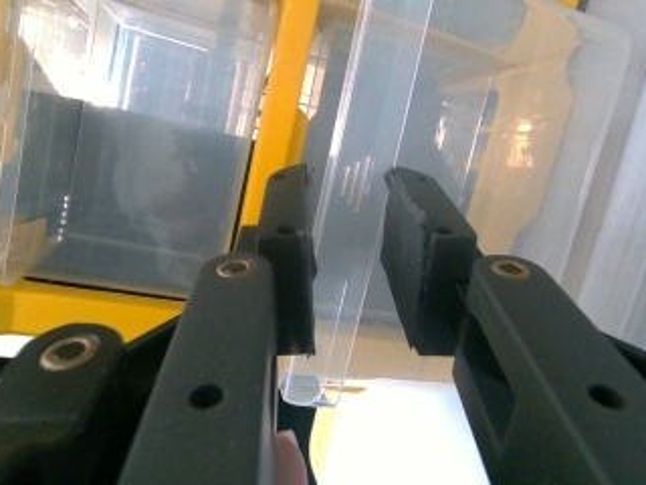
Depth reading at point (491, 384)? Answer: About 7.7cm
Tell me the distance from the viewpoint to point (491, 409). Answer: About 7.3cm
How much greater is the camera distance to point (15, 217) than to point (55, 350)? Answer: About 7.9cm
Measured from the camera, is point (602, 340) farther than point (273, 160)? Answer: No
